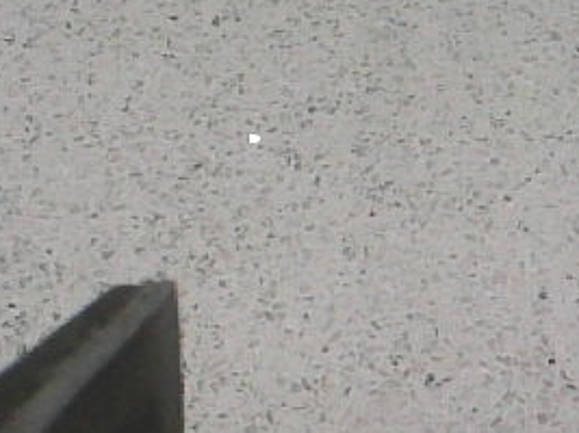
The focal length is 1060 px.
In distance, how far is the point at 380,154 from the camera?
32.7 cm

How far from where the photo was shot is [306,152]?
329mm

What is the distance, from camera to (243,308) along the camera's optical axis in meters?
0.302

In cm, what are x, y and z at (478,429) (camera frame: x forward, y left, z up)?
(28.0, -4.9, -5.5)

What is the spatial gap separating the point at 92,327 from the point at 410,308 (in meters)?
0.202

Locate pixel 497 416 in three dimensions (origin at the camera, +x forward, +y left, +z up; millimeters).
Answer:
(281, -54, -52)

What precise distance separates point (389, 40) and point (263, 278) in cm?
9.6

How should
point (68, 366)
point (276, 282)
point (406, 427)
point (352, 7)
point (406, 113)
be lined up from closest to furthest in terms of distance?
point (68, 366) → point (406, 427) → point (276, 282) → point (406, 113) → point (352, 7)

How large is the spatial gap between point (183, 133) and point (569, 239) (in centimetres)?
12.2

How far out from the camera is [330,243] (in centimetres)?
31.2

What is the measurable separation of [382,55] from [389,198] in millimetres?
56

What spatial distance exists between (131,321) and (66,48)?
0.264m

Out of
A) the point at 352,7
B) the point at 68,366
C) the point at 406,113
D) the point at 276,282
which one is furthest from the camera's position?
the point at 352,7

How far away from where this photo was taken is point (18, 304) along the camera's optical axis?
307mm

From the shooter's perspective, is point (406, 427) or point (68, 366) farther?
point (406, 427)

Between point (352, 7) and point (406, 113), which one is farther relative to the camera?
point (352, 7)

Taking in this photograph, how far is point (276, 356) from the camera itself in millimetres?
294

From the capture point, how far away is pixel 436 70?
343 millimetres

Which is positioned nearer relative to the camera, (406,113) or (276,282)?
(276,282)

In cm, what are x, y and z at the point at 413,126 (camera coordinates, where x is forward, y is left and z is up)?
(33.2, -3.8, 2.8)

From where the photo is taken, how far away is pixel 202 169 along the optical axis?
0.328m

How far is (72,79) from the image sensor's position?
0.349 meters
